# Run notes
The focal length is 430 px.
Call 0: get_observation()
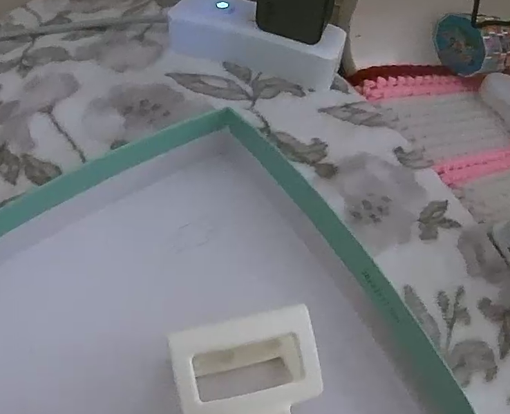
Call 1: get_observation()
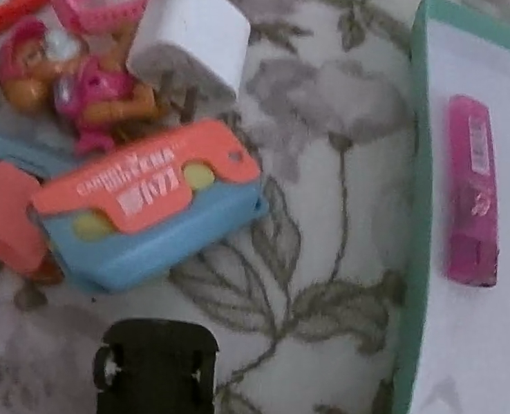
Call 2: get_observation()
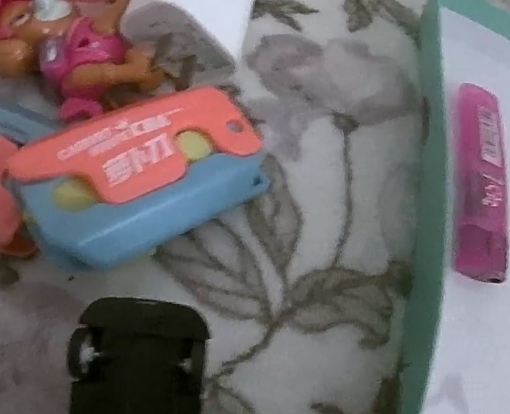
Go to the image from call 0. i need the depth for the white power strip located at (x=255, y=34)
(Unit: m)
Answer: About 0.266 meters.
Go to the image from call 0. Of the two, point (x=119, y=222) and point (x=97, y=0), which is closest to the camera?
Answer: Point (x=119, y=222).
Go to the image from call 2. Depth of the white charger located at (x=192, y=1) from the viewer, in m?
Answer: About 0.130 meters.
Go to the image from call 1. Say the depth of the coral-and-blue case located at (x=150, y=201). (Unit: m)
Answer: About 0.124 meters.
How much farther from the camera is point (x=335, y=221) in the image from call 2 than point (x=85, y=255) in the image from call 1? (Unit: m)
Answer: 0.032 meters.
